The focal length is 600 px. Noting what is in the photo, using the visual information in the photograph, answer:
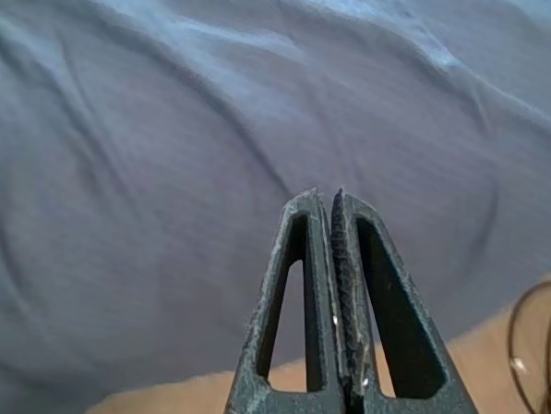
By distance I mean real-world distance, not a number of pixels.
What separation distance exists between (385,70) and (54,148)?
17.8 cm

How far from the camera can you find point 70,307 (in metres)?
0.303

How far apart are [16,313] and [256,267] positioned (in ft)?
0.418

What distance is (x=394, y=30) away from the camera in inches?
13.12

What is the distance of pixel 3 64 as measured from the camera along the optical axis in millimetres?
291

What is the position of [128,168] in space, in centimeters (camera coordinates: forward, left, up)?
(29.3, 7.3, 1.9)

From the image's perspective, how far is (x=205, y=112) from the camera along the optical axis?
0.304m

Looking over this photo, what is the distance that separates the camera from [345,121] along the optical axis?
0.318 meters

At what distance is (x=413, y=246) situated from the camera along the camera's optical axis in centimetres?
35.9

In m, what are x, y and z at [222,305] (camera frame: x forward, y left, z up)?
(0.339, 0.030, -0.057)

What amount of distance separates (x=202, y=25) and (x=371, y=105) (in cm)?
10.0

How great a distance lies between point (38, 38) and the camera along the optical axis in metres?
0.300

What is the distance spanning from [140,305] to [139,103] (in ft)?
0.348

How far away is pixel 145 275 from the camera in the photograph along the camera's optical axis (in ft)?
1.022

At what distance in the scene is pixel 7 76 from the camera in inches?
11.33

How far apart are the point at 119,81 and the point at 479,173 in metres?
0.207

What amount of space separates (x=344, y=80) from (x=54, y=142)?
0.499 ft

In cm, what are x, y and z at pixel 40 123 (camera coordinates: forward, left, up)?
(28.4, 11.2, 4.0)
